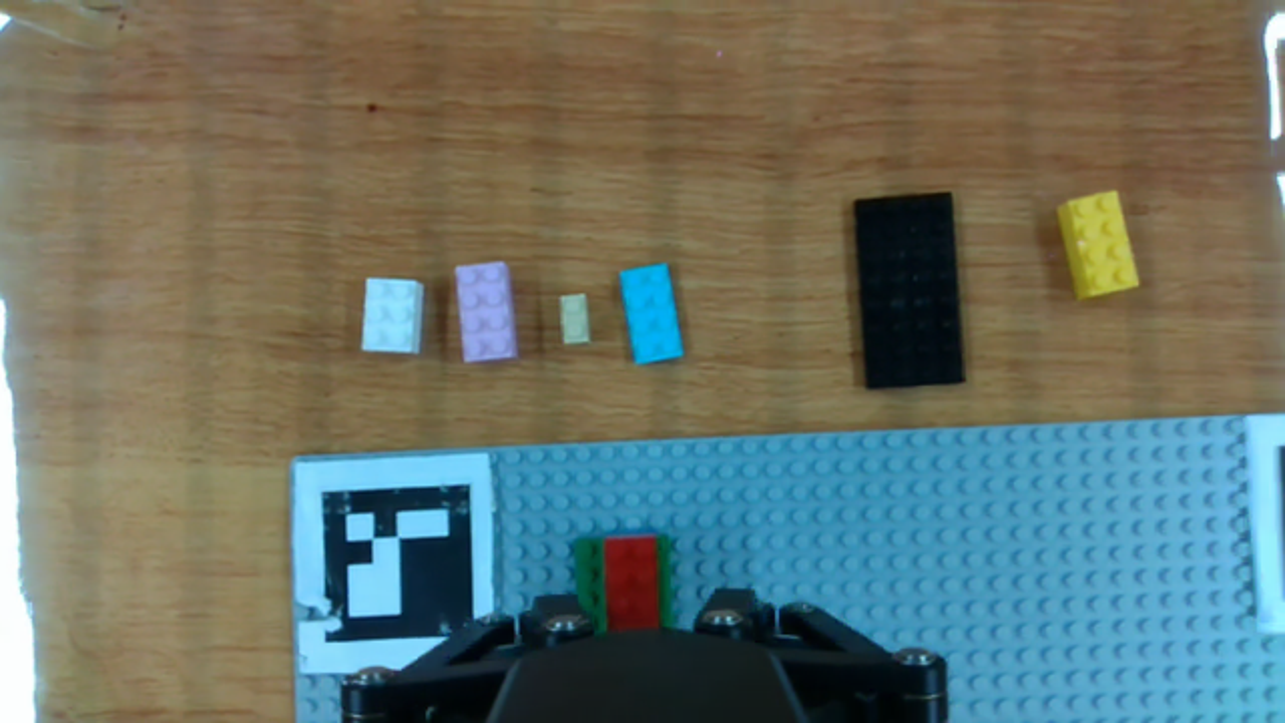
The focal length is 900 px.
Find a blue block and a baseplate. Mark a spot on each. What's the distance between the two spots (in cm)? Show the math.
Blue block: pixel (645, 282), depth: about 30.5 cm
Baseplate: pixel (1029, 549), depth: about 30.1 cm
Difference across the image: about 15.5 cm
Depth difference = 30.5 - 30.1 = 0.4 cm
Distance = sqrt(difference across the image^2 + depth difference^2) = sqrt(15.5^2 + 0.4^2) = 15.5 cm
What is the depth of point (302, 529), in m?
0.308
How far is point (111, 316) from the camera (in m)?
0.316
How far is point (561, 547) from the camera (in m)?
0.306
